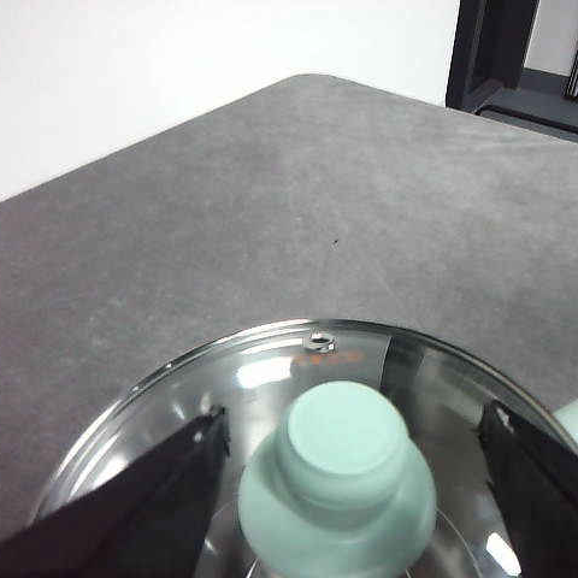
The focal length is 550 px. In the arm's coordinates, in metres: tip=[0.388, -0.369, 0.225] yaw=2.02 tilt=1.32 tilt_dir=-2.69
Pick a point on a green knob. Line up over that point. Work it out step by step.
Green knob: pixel (338, 476)
Going straight down, the gripper lands at: (361, 427)
Offset right in the picture: about -0.005 m
Offset up in the picture: about -0.012 m
Picture right, in the arm's axes = (cos(yaw), sin(yaw)) = (cos(2.02), sin(2.02)) = (-0.434, 0.901)
Picture up, in the arm's axes = (-sin(yaw), cos(yaw)) = (-0.901, -0.434)
Move = offset right * picture right + offset up * picture up = -0.005 * (-0.434, 0.901) + (-0.012) * (-0.901, -0.434) = (0.013, 0.001) m
New position = tip + move = (0.388, -0.369) + (0.013, 0.001) = (0.401, -0.368) m
Length of the move = sqrt(0.013^2 + 0.001^2) = 0.013 m
Lined up to begin with (within 0.02 m)? 0.013 < 0.02, so yes
